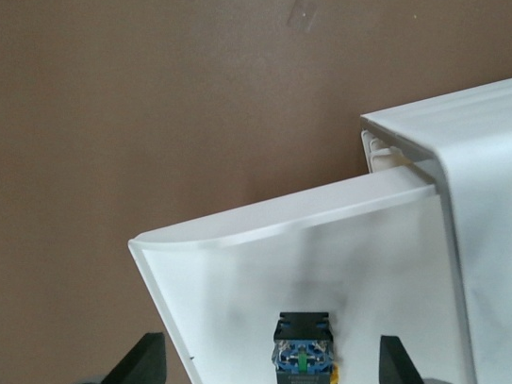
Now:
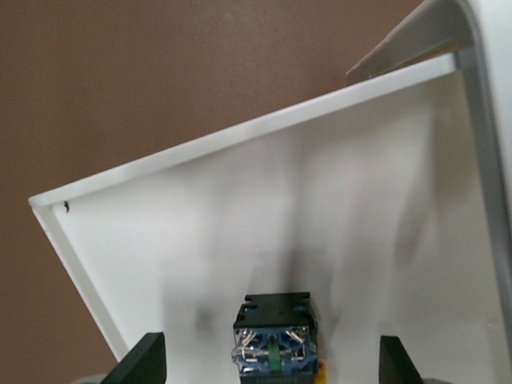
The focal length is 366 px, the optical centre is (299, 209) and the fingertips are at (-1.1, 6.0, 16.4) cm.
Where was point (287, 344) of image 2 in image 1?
[312, 352]
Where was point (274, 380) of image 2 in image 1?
[302, 377]
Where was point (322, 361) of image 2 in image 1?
[336, 365]
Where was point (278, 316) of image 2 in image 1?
[306, 331]
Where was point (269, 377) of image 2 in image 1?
[298, 375]
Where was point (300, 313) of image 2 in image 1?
[322, 330]
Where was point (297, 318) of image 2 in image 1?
[320, 334]
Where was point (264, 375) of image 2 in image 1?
[294, 373]
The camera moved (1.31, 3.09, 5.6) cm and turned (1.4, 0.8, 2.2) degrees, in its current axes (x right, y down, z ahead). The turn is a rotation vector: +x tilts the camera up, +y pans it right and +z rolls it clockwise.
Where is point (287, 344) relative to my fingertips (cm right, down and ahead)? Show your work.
In image 1: (312, 352)
Lens distortion: small
Corrected for the turn = (312, 352) rotated by (-1.4, -0.8, -2.2) degrees = (313, 362)
Disparity in x = 313 - 287 = 26 px
Pixels from centre = 313 - 299 = 14 px
Depth = (focal length × move right - pixels from centre × move ahead) / disparity = (366 × 1.31 - 14 × 5.6) / 26 = (479.46 - 78.4) / 26 = 401.06 / 26 = 15.4 cm
Right of the camera = (x - centre x) × depth / focal length = (287 - 299) × 15.4 / 366 = -0.5 cm
Down from the camera = (y - centre y) × depth / focal length = (344 - 209) × 15.4 / 366 = 5.7 cm
From the fingertips = (right, down, depth) - fingertips = (-0.5, 5.7, 15.4) - (-1.1, 6.0, 16.4) = (0.6, -0.3, -1.0) cm
Between the fingers? yes
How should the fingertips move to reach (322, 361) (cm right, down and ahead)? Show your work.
In image 1: (336, 365)
Lens distortion: small
Corrected for the turn = (336, 365) rotated by (-1.4, -0.8, -2.2) degrees = (337, 374)
Disparity in x = 337 - 322 = 15 px
Pixels from centre = 337 - 299 = 38 px
Depth = (focal length × move right - pixels from centre × move ahead) / disparity = (366 × 1.31 - 38 × 5.6) / 15 = (479.46 - 212.8) / 15 = 266.66 / 15 = 17.8 cm
Right of the camera = (x - centre x) × depth / focal length = (322 - 299) × 17.8 / 366 = 1.1 cm
Down from the camera = (y - centre y) × depth / focal length = (361 - 209) × 17.8 / 366 = 7.4 cm
From the fingertips = (right, down, depth) - fingertips = (1.1, 7.4, 17.8) - (-1.1, 6.0, 16.4) = (2.2, 1.4, 1.4) cm
Between the fingers? maybe
